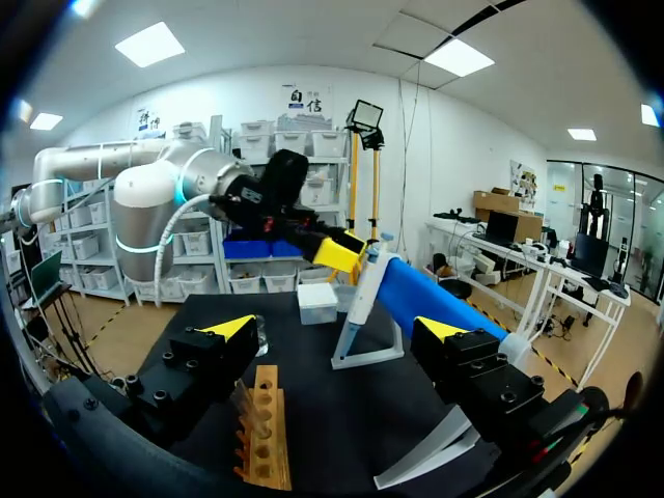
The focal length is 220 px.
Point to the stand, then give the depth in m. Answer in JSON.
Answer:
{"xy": [368, 358], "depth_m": 0.428}

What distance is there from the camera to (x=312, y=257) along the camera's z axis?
0.664ft

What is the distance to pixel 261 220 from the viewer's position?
0.781ft

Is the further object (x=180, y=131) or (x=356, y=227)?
(x=356, y=227)

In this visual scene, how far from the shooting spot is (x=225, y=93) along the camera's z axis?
1.806 m

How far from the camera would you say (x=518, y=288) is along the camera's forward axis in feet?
7.036

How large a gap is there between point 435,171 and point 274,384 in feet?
9.657

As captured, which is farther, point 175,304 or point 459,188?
point 459,188

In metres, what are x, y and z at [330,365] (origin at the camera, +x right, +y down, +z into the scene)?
(-0.014, 0.267, 0.425)

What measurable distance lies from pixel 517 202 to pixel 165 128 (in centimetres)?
517.3

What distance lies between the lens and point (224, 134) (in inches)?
67.51

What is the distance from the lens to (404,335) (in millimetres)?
517

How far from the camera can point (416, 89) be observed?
2.247 m

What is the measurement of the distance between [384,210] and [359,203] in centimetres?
32.6

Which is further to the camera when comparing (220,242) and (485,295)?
(485,295)

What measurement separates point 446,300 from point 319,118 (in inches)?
94.84

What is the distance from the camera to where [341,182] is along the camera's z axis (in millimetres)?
2185

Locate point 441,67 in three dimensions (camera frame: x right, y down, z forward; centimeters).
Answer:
(121.5, -203.5, 170.7)
